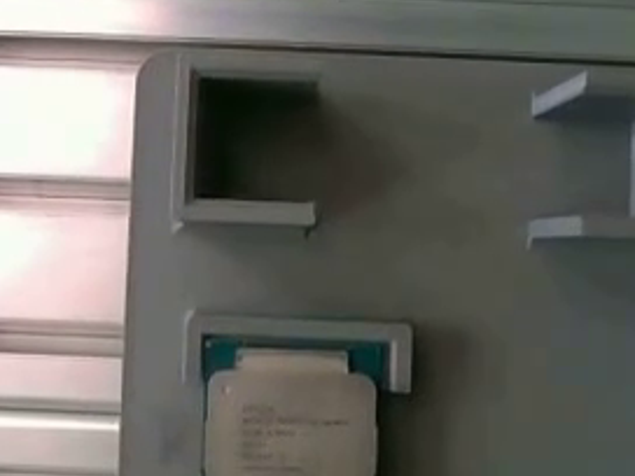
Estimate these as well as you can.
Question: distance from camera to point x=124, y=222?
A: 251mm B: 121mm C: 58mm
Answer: A

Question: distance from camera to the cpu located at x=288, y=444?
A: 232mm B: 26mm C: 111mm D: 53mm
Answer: A

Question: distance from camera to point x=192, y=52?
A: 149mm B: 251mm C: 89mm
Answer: B

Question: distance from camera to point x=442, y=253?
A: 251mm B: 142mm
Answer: A

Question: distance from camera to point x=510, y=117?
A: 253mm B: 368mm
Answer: A

